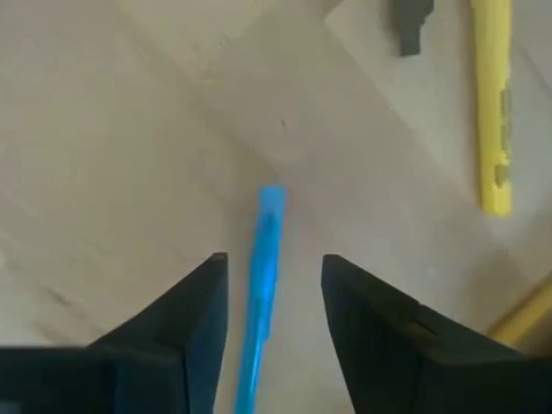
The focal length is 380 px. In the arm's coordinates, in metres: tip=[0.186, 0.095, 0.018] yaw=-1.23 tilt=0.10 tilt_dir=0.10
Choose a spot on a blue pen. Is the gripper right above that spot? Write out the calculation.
Blue pen: at (266, 270)
Spot straight below the gripper: (268, 236)
Gap right in the picture ≈ -0.001 m
Gap up in the picture ≈ -0.012 m
Picture right, in the arm's axes = (cos(yaw), sin(yaw)) = (cos(-1.23), sin(-1.23)) = (0.334, -0.942)
Picture up, in the arm's axes = (-sin(yaw), cos(yaw)) = (0.942, 0.334)
Move = gap right · picture right + gap up · picture up = -0.001 · (0.334, -0.942) + (-0.012) · (0.942, 0.334) = (-0.012, -0.003) m
New position = tip + move = (0.186, 0.095) + (-0.012, -0.003) = (0.174, 0.092) m
Distance to move = √((-0.012)² + (-0.003)²) = 0.012 m
Lined up (within 0.02 m)? 0.012 < 0.02, so yes
